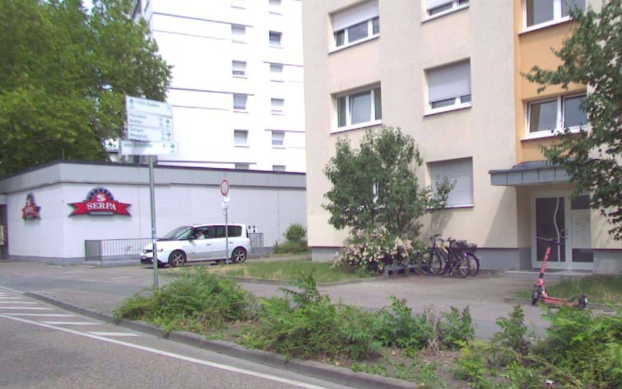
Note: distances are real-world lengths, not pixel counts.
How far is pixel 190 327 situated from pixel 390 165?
9112 mm

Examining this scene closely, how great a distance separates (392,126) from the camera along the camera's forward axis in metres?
19.0

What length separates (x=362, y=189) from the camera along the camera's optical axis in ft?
54.9

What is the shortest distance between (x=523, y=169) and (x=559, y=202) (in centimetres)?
126

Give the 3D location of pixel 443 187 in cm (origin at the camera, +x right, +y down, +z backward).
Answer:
(389, -20, -1723)

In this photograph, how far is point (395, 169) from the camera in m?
17.3

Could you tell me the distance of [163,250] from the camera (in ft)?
79.6

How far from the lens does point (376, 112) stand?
20294mm

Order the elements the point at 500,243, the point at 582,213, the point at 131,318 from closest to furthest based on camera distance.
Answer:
the point at 131,318
the point at 582,213
the point at 500,243

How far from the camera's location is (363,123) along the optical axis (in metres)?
20.8

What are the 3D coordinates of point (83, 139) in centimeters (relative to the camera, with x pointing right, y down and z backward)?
(-1291, -300, -3596)

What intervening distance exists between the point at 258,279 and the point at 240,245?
8998 mm

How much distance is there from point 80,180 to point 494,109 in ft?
61.7

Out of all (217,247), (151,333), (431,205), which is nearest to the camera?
(151,333)

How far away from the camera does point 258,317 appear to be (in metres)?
9.69

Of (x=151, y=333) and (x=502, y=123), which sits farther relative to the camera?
(x=502, y=123)

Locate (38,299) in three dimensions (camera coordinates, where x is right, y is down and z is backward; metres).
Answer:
(-7.10, 2.70, -16.33)

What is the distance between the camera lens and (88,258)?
27.3 m

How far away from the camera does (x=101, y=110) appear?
3483cm

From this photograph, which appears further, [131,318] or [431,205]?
[431,205]

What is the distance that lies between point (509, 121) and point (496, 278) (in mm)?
4099

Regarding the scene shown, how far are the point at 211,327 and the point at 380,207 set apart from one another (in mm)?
9638

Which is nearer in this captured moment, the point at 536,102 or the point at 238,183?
the point at 536,102
